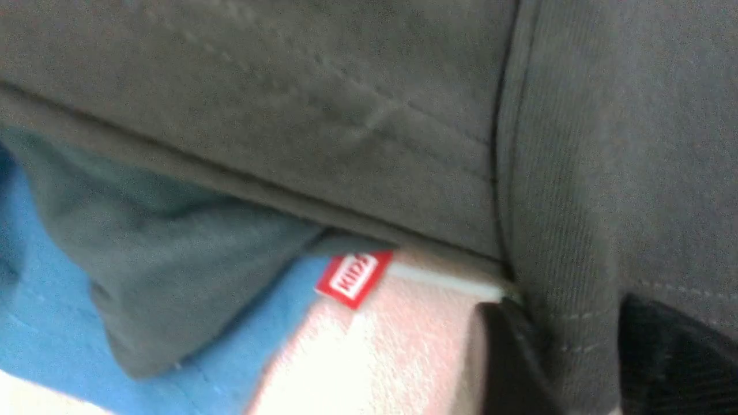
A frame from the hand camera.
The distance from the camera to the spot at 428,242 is 11.3 cm.
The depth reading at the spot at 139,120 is 9.7 cm.
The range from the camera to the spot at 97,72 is 9.4 cm.
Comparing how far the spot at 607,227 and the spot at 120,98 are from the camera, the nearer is the spot at 120,98.
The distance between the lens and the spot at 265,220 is 10.7 cm.
